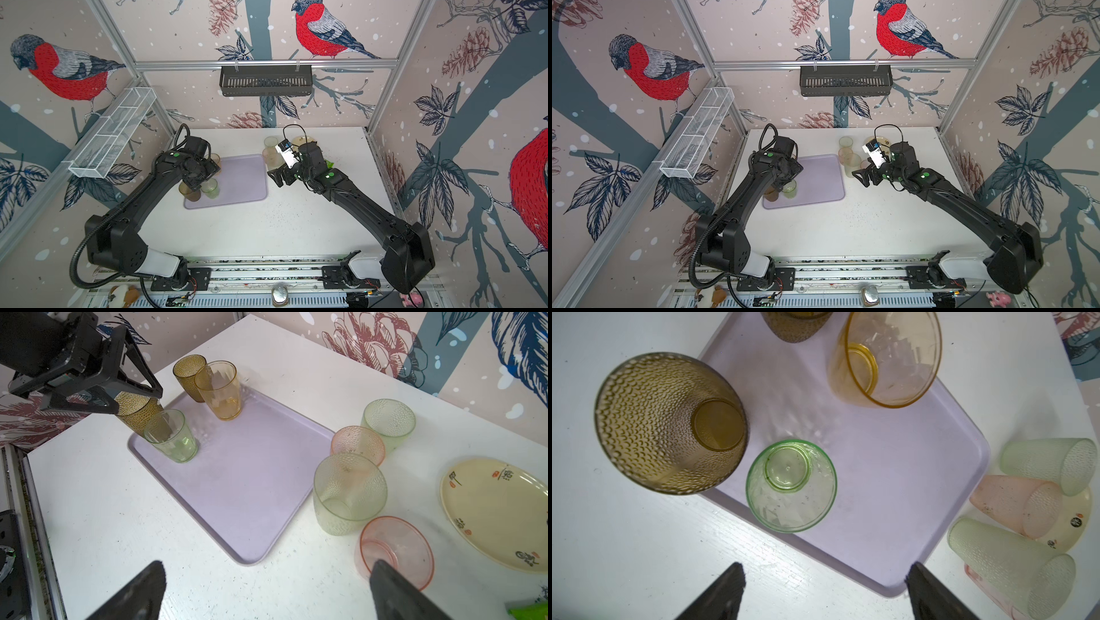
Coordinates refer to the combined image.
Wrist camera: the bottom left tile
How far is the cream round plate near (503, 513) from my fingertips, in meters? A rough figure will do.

Roughly 0.40 m.

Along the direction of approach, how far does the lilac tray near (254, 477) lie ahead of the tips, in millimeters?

Looks like 256 mm.

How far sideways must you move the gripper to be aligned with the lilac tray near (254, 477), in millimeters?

About 21 mm to the left.

